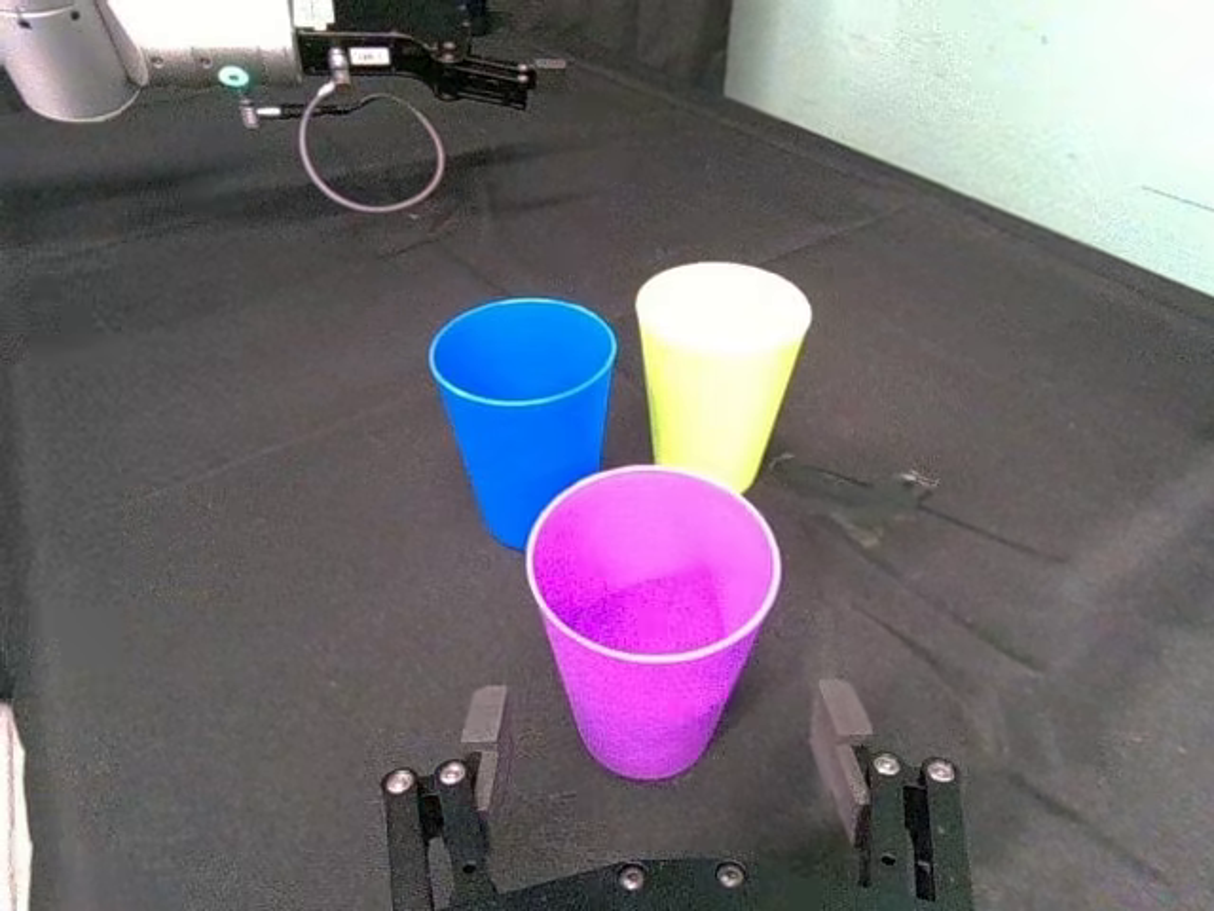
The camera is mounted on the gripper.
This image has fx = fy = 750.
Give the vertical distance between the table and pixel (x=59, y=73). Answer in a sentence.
Pixel (x=59, y=73) is 114 millimeters above the table.
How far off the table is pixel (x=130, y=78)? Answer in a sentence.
Relative to the table, the height of pixel (x=130, y=78) is 104 millimeters.
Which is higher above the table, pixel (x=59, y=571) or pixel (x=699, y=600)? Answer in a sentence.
The one that's higher is pixel (x=699, y=600).
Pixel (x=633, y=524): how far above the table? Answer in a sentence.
Measured up from the table, pixel (x=633, y=524) is at 62 millimeters.
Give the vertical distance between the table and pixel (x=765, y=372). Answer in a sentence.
Pixel (x=765, y=372) is 72 millimeters above the table.
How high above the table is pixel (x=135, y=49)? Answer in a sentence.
Relative to the table, the height of pixel (x=135, y=49) is 121 millimeters.
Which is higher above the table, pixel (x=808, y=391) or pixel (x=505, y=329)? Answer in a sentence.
The one that's higher is pixel (x=505, y=329).
